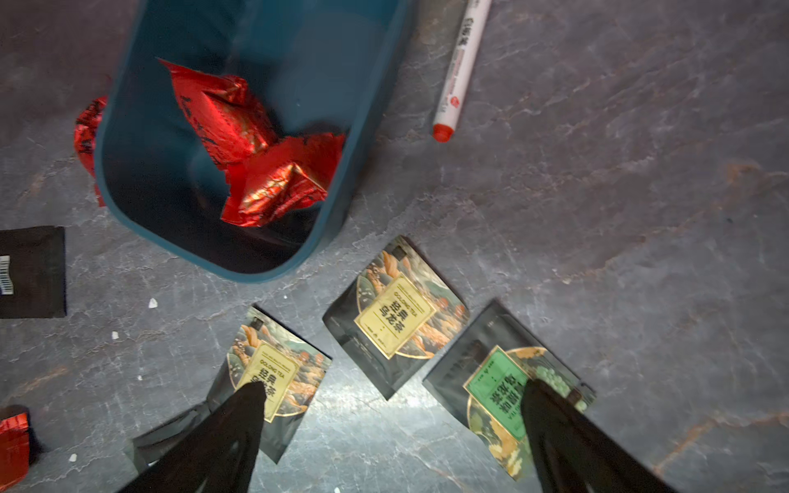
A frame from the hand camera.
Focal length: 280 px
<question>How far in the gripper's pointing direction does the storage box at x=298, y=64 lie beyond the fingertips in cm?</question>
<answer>The storage box at x=298, y=64 is 20cm ahead.</answer>
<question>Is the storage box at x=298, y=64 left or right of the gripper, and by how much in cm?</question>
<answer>Something like 8cm to the left.</answer>
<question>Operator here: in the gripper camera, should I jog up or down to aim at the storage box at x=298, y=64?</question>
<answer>It has to go up to point at the storage box at x=298, y=64.</answer>
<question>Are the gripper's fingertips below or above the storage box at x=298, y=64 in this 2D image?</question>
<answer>The gripper's fingertips appear below the storage box at x=298, y=64 in the 2D image.</answer>
